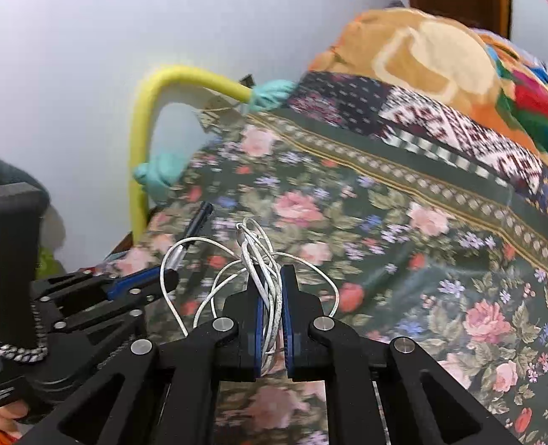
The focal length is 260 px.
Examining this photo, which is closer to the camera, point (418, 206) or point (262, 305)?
point (262, 305)

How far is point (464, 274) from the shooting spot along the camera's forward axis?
218 mm

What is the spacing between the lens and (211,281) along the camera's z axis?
285mm

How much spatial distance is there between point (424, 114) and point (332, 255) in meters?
0.238

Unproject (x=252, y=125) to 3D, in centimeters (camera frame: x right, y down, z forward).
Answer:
(-3.3, -15.2, 38.7)

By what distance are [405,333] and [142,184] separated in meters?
0.764

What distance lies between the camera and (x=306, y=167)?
0.351 m

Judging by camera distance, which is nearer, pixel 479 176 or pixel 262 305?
pixel 262 305

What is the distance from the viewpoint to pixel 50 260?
607mm

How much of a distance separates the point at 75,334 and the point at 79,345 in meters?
0.011

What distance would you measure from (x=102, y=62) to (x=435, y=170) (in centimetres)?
89.6

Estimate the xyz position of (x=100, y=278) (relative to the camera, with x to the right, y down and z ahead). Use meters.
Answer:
(-0.135, 0.046, 0.168)

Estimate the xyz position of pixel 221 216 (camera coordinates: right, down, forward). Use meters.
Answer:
(-0.064, -0.007, 0.313)

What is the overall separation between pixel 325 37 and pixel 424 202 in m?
1.387

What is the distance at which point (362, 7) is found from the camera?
1264 millimetres

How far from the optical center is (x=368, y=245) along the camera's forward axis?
0.259 m

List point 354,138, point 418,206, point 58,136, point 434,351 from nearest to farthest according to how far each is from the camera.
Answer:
point 434,351 < point 418,206 < point 354,138 < point 58,136

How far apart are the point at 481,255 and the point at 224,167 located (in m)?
0.360

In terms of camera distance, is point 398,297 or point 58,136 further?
point 58,136

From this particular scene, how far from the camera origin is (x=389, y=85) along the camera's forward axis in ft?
1.098

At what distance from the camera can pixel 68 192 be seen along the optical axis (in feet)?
2.224

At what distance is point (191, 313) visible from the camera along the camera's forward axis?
0.261 meters

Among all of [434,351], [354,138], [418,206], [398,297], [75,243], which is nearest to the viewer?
[434,351]
